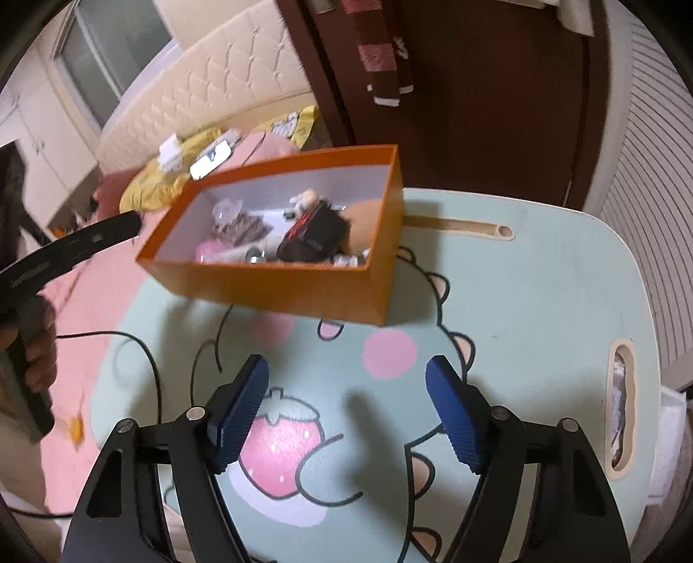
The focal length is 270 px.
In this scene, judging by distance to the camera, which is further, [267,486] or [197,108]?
[197,108]

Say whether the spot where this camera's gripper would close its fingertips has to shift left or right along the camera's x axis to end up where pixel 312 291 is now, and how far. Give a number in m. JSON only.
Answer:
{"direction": "left", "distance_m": 0.021}

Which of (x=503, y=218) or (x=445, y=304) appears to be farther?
(x=503, y=218)

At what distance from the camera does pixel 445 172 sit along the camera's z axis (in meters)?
0.702

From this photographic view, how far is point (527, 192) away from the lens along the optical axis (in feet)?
2.043

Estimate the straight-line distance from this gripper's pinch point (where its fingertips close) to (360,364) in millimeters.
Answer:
44

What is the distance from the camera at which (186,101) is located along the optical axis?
0.686 m

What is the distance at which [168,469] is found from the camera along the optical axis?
0.487ft

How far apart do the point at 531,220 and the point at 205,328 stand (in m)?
0.319

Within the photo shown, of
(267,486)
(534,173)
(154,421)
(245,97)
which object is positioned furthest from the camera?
(245,97)

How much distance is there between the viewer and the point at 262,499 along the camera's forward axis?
129mm

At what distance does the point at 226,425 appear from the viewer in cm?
6.9

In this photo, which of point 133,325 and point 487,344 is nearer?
point 487,344

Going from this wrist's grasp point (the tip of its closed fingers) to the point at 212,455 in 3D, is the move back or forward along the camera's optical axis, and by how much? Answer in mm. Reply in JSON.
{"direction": "back", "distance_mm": 70}

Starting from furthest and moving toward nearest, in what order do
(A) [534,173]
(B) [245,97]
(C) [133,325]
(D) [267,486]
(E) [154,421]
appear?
(B) [245,97] > (A) [534,173] > (C) [133,325] > (E) [154,421] > (D) [267,486]

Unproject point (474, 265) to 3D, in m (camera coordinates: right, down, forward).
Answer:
(0.099, -0.020, 0.189)

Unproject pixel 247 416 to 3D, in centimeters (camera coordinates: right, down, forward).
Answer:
(-3.6, 4.6, 8.4)

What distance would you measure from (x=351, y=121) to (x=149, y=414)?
0.803m

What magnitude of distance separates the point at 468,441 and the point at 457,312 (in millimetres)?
117

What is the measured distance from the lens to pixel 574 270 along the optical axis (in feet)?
0.514

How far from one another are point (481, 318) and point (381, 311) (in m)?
0.070

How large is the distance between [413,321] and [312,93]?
28.85 inches

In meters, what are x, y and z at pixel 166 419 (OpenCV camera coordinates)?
(-0.161, 0.115, 0.178)

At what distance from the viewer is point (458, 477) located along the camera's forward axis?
113mm

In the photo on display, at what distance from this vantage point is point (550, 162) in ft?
1.657

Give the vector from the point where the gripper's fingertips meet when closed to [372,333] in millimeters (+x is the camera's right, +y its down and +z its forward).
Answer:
(18, -7, 51)

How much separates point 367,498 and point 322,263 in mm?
160
